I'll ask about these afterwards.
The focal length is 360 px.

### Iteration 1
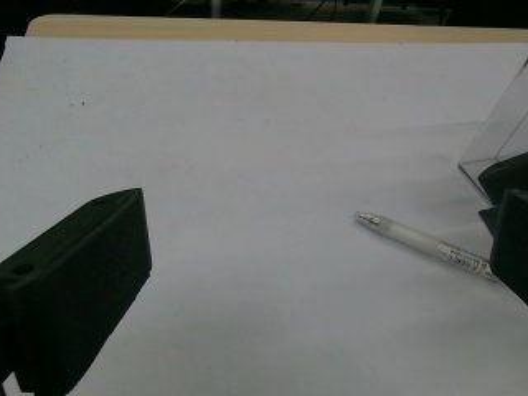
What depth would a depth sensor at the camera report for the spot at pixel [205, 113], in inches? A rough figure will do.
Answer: 11 inches

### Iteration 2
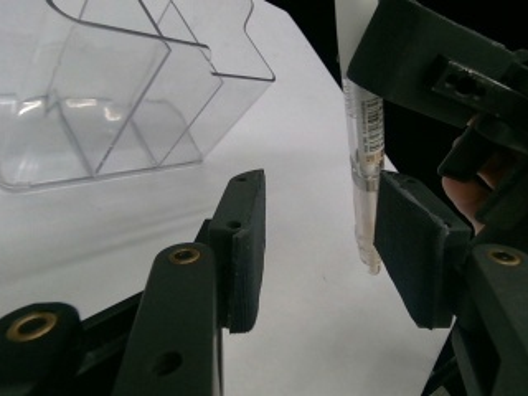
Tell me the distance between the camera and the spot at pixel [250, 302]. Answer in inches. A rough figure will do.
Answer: 3 inches

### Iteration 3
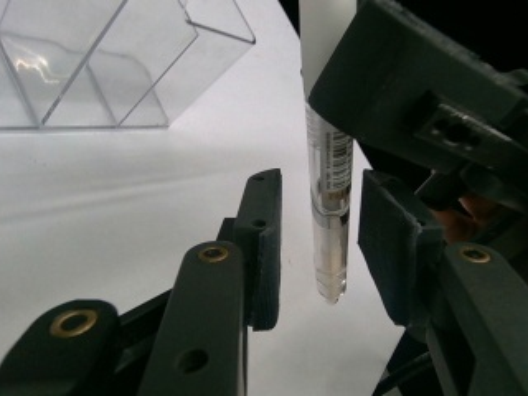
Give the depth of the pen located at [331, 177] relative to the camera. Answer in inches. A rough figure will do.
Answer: 4 inches
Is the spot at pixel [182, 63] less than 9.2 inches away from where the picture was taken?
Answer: yes

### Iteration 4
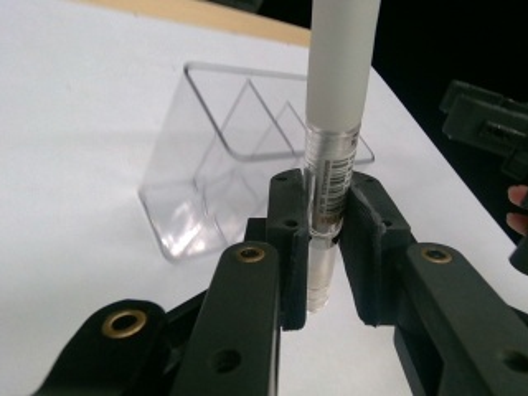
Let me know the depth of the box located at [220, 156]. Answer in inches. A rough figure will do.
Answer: 6 inches
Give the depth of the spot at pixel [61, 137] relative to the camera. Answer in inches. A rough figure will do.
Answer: 10 inches

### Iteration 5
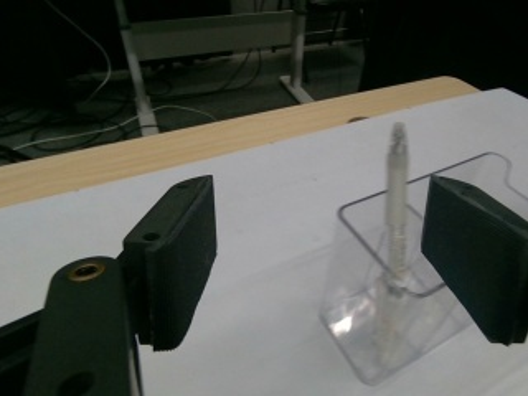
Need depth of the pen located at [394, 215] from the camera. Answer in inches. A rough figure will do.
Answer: 8 inches
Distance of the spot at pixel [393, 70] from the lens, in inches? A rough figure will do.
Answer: 50 inches
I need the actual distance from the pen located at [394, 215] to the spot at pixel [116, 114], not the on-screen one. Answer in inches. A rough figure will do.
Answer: 63 inches
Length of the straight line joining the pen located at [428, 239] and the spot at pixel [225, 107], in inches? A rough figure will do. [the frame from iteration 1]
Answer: 7 inches
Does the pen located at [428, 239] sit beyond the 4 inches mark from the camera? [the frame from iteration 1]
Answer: yes
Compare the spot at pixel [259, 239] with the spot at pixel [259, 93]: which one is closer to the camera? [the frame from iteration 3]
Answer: the spot at pixel [259, 239]
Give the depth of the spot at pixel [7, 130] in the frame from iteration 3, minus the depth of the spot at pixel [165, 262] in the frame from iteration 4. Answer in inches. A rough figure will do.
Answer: -2 inches
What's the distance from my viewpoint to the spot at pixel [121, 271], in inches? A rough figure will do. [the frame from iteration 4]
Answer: 8 inches
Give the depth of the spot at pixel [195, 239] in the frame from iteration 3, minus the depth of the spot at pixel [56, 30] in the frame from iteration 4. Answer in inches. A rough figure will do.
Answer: -3 inches
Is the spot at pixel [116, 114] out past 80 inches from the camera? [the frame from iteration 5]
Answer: no
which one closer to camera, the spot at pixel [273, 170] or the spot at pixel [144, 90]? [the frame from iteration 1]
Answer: the spot at pixel [273, 170]
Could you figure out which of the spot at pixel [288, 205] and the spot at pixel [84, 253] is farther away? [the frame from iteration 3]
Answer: the spot at pixel [288, 205]
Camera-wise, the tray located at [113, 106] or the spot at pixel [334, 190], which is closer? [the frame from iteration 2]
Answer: the tray located at [113, 106]
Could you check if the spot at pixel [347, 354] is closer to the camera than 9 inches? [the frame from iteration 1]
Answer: yes
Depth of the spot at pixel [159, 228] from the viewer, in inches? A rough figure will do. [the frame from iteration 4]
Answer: 9 inches
